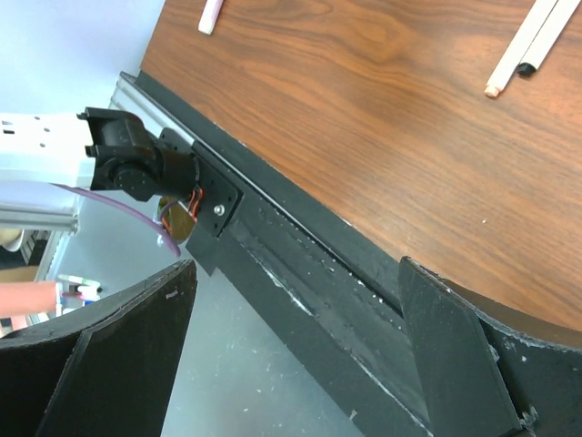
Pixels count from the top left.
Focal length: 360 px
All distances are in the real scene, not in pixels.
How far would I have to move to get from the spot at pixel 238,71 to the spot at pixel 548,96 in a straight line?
Roughly 35.1 centimetres
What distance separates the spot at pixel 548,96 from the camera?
Roughly 26.8 centimetres
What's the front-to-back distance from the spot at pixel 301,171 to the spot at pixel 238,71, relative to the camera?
Roughly 7.0 centimetres
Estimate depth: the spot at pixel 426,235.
Roughly 31.4 centimetres
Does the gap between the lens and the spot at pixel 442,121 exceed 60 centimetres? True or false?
False
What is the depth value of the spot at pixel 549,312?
Roughly 25.9 centimetres
